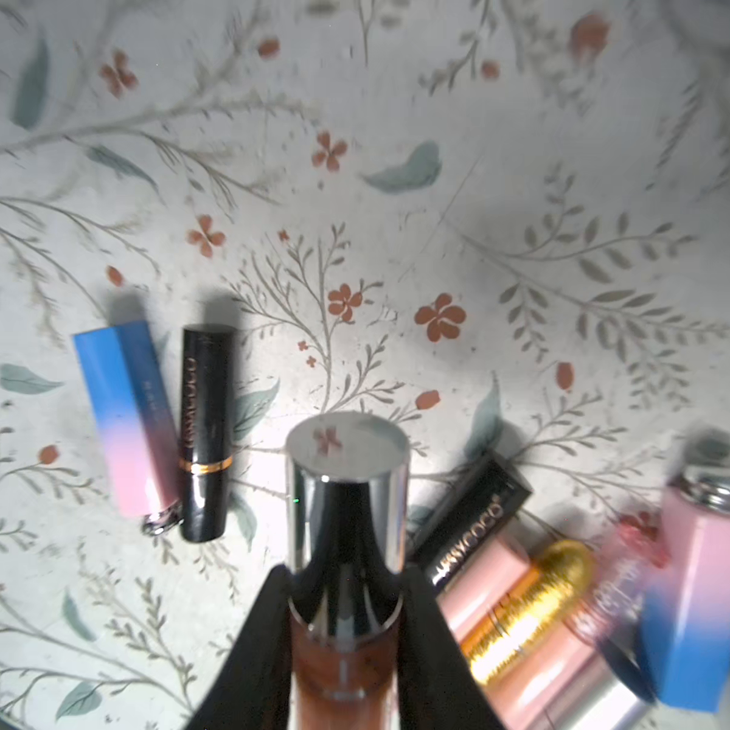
How long is the lipstick tube located at (x=208, y=340) from one end to the other (inches)? 3.0
How much distance lies between the lipstick tube located at (x=208, y=340) and the pink gloss tube located at (x=500, y=564), point to point (inches)? 4.9
gripper aperture needed for the lipstick tube located at (x=208, y=340) (inches)? 0.7
